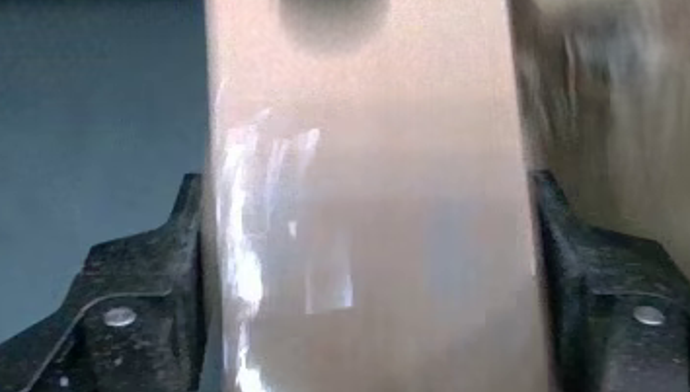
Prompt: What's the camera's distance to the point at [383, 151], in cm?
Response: From the viewpoint of this photo, the point at [383, 151] is 12.9 centimeters away.

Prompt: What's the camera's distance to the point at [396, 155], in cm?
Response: From the viewpoint of this photo, the point at [396, 155] is 12.9 centimeters away.

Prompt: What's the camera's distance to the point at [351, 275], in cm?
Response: From the viewpoint of this photo, the point at [351, 275] is 12.5 centimeters away.

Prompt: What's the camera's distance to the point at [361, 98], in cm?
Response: From the viewpoint of this photo, the point at [361, 98] is 13.1 centimeters away.

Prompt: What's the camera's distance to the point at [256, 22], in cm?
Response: From the viewpoint of this photo, the point at [256, 22] is 13.3 centimeters away.

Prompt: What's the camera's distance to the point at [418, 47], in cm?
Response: From the viewpoint of this photo, the point at [418, 47] is 13.3 centimeters away.

